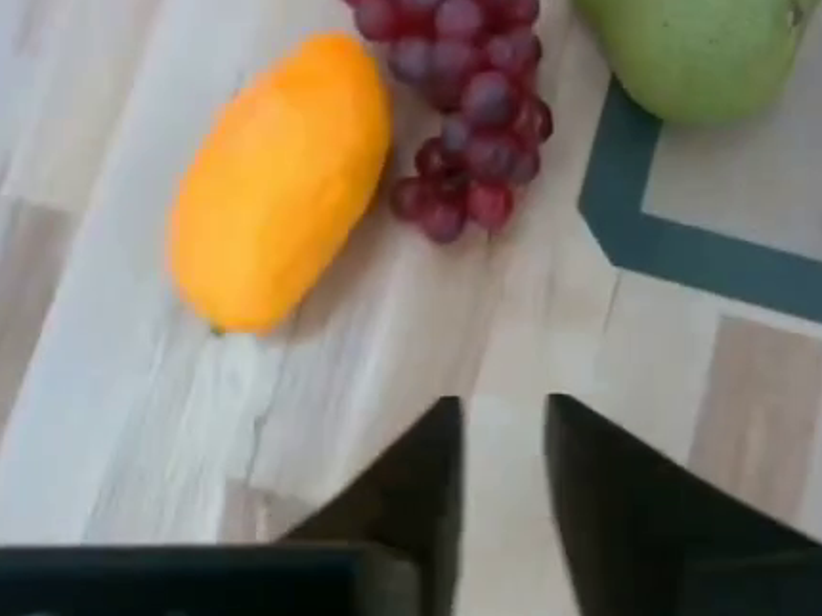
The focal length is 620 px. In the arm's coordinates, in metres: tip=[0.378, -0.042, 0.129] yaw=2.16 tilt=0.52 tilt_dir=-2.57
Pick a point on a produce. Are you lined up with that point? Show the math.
Produce: at (289, 163)
Spot straight below the gripper: (470, 426)
Offset right in the image ≈ -0.062 m
Offset up in the image ≈ 0.087 m
Image right, in the arm's axes = (cos(yaw), sin(yaw)) = (cos(2.16), sin(2.16)) = (-0.556, 0.831)
Image up, in the arm's axes = (-sin(yaw), cos(yaw)) = (-0.831, -0.556)
Move = offset right × image right + offset up × image up = -0.062 × (-0.556, 0.831) + 0.087 × (-0.831, -0.556) = (-0.038, -0.100) m
Target = tip + move = (0.378, -0.042) + (-0.038, -0.100) = (0.340, -0.142) m
Length of the move = √((-0.038)² + (-0.100)²) = 0.107 m
Lined up (within 0.02 m)? 0.107 ≥ 0.02, so no
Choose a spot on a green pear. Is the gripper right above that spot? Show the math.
Green pear: at (700, 25)
Spot straight below the gripper: (470, 426)
Offset right in the image ≈ 0.077 m
Offset up in the image ≈ 0.131 m
Image right, in the arm's axes = (cos(yaw), sin(yaw)) = (cos(2.16), sin(2.16)) = (-0.556, 0.831)
Image up, in the arm's axes = (-sin(yaw), cos(yaw)) = (-0.831, -0.556)
Move = offset right × image right + offset up × image up = 0.077 × (-0.556, 0.831) + 0.131 × (-0.831, -0.556) = (-0.152, -0.009) m
Target = tip + move = (0.378, -0.042) + (-0.152, -0.009) = (0.226, -0.051) m
Length of the move = √((-0.152)² + (-0.009)²) = 0.152 m
Lined up (within 0.02 m)? 0.152 ≥ 0.02, so no
